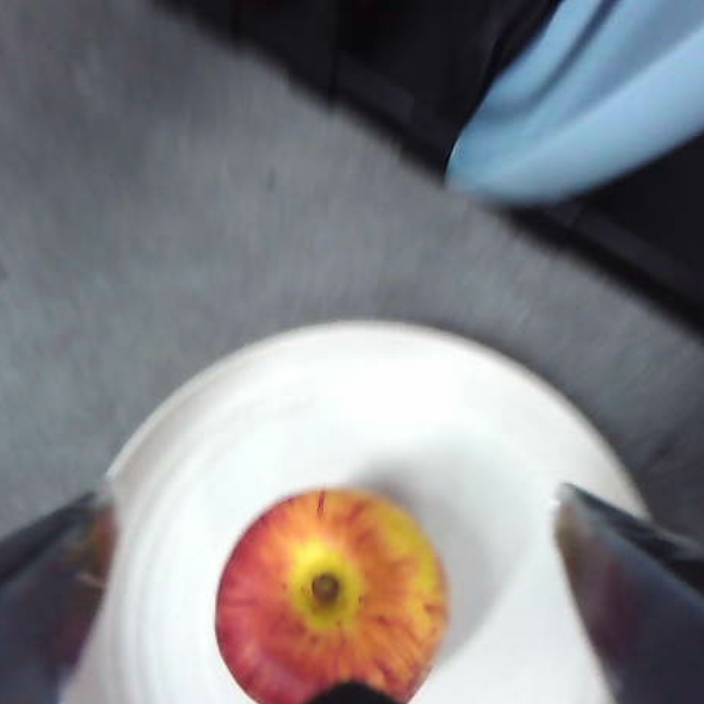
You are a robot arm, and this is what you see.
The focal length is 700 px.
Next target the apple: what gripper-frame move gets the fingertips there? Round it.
Roughly 0.00 meters to the left, 0.06 meters down and 0.04 meters forward.

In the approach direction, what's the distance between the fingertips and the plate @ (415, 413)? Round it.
Roughly 0.12 meters ahead of the tips.

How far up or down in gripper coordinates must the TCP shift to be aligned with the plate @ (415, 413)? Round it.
The up/down move of the end effector in its own frame that lines it up with the plate @ (415, 413) is 0.04 meters down.

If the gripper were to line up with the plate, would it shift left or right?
My answer: right.

